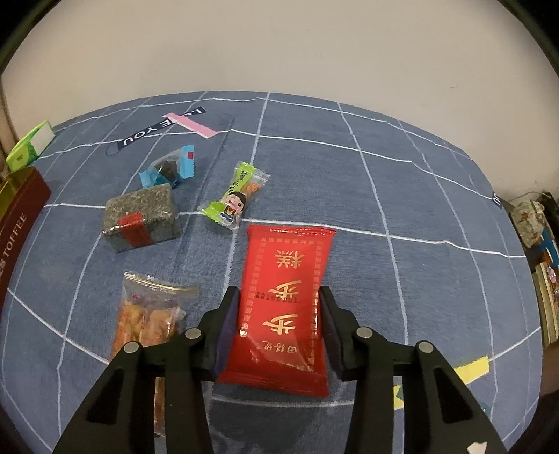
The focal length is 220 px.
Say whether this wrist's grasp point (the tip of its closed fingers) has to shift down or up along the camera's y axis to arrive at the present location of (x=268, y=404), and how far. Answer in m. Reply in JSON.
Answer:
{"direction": "down", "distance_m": 0.057}

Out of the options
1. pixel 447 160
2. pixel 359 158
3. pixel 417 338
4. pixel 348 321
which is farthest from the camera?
pixel 447 160

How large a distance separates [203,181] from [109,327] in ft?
0.47

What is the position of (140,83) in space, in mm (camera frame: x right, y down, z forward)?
(-284, -316, 290)

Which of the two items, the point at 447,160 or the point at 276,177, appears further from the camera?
the point at 447,160

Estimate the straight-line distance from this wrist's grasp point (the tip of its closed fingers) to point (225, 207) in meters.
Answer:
0.07

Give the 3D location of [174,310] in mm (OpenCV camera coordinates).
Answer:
(-58, 41, 105)

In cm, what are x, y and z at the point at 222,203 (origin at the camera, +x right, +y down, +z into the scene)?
(-4.0, -2.4, 14.7)

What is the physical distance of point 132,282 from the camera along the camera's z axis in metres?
0.11

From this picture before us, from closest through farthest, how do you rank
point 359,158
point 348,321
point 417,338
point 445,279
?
point 348,321
point 417,338
point 445,279
point 359,158

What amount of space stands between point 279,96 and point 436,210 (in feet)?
0.99

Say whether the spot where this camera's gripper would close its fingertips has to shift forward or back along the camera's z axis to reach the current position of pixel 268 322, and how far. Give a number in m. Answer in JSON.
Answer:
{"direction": "back", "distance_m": 0.027}

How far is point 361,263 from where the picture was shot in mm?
150

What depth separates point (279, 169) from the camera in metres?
0.20

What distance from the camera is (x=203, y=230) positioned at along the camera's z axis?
15.3cm

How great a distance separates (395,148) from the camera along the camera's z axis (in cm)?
25.8

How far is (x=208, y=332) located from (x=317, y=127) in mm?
269

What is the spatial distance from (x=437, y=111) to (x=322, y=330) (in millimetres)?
472

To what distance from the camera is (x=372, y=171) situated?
0.22 metres

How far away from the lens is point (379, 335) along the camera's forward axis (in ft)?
0.23

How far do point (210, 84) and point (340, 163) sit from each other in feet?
0.97

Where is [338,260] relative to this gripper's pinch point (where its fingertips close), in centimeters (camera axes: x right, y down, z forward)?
(4.1, -2.0, 2.1)

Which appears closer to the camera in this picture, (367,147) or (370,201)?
(370,201)

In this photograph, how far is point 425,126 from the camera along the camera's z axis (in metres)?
0.33

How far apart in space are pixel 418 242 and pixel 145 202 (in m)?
0.23

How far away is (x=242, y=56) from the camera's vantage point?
0.27m

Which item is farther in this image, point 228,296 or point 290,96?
point 290,96
